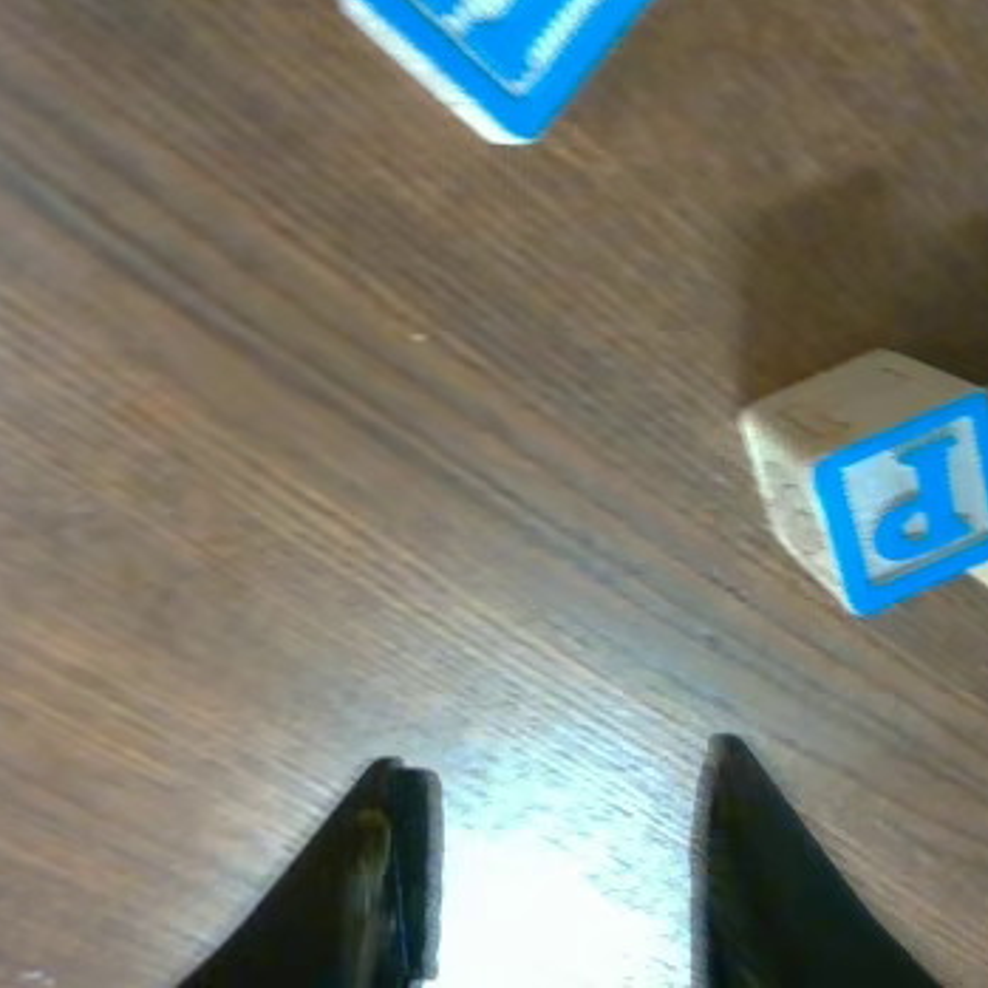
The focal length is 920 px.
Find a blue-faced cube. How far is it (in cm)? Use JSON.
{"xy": [876, 454], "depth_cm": 13.9}
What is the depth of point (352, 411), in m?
0.155
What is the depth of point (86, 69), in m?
0.132
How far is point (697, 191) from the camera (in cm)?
15.2
